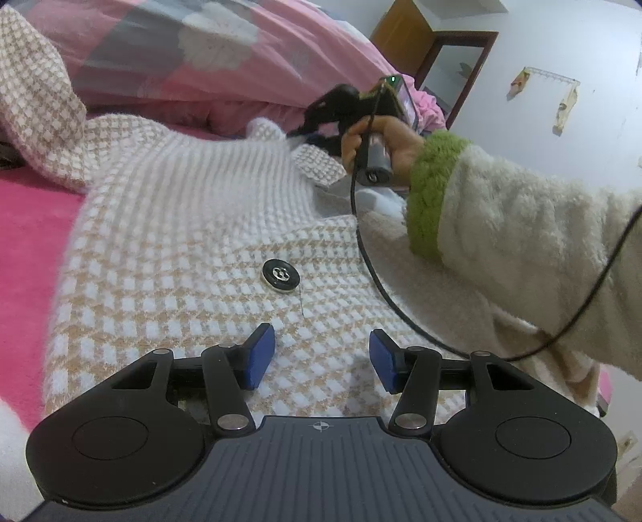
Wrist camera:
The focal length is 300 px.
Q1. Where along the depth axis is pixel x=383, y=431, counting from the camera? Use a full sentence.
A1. The distance from the camera to pixel x=383, y=431 is 62 millimeters.

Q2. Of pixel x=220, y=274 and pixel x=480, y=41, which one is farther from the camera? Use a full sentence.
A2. Of pixel x=480, y=41 and pixel x=220, y=274, the more remote from the camera is pixel x=480, y=41.

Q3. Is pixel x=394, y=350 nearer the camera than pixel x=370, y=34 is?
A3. yep

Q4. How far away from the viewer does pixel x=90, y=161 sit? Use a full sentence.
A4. In this image, the depth of pixel x=90, y=161 is roughly 180 millimeters.

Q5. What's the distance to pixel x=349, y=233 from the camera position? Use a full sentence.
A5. Pixel x=349, y=233 is at a depth of 248 millimeters.

